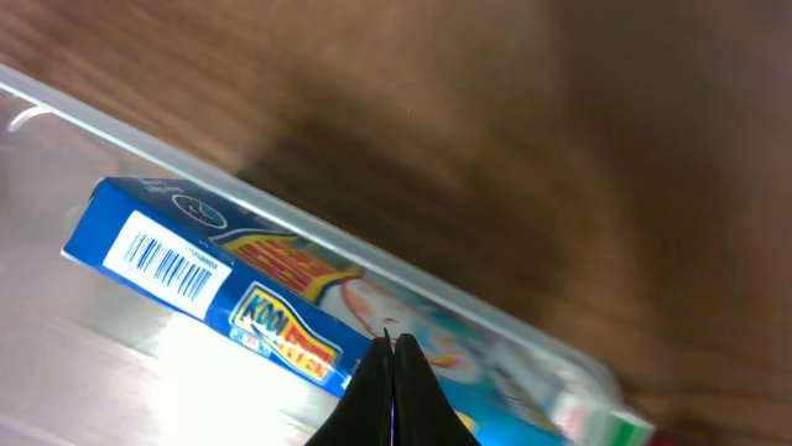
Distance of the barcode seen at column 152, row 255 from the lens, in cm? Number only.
12.5
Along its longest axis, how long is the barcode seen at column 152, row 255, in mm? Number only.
34
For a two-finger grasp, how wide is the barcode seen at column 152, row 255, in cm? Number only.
1.9
